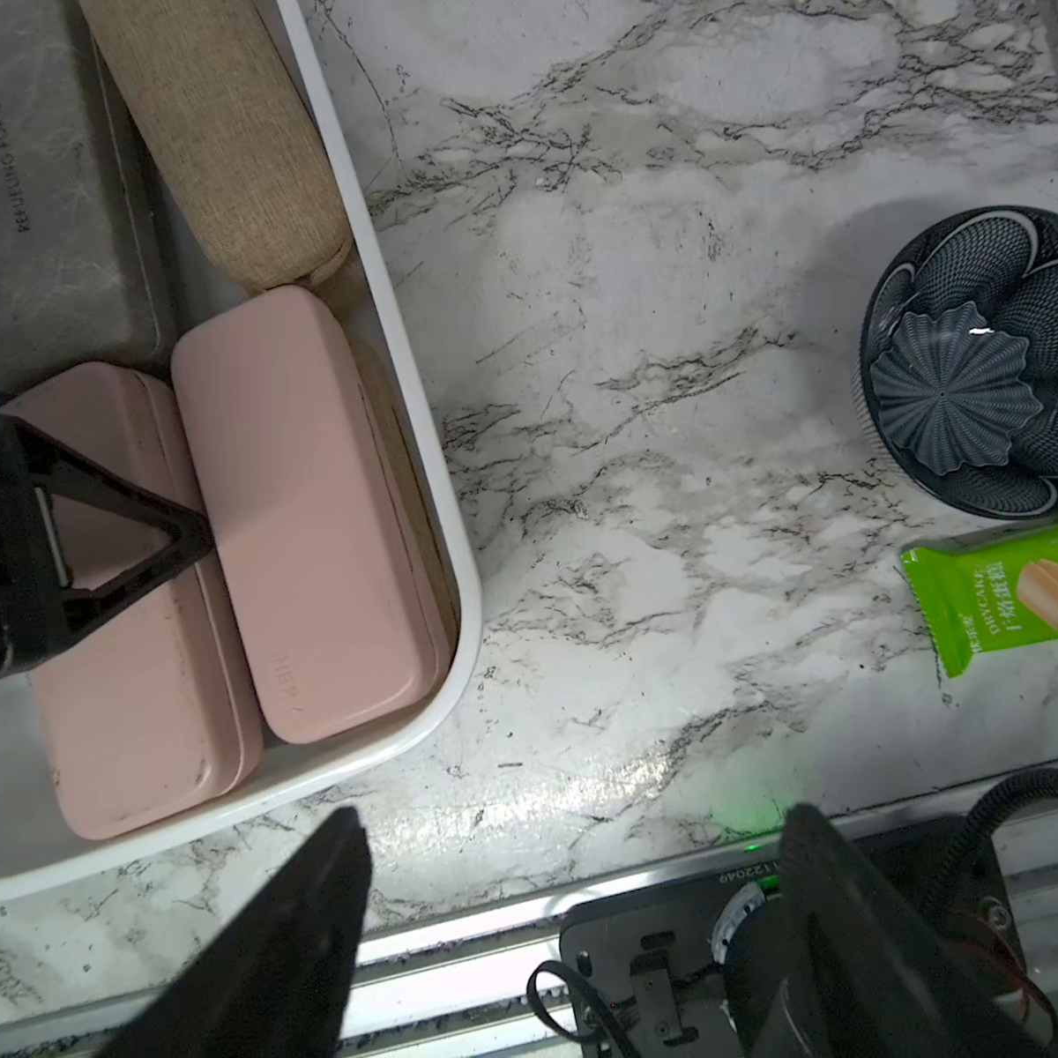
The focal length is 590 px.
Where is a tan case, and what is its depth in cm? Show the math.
Pixel: (217, 127)
Opposite edges: (157, 165), (301, 94)
Span in pixels = sqrt((301 - 157)**2 + (165 - 94)**2) = 161 px
Actual span ~ 6.2 cm
Depth = focal length * actual span / span in pixels = 590 * 6.2 / 161 = 22.7 cm
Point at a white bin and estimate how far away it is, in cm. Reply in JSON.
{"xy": [318, 780], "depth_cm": 22.4}
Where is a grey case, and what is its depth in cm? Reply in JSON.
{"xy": [23, 184], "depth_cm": 24.0}
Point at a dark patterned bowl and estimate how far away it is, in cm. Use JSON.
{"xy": [1015, 367], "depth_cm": 27.0}
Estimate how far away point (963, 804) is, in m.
0.280
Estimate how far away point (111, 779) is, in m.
0.220
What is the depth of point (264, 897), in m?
0.075
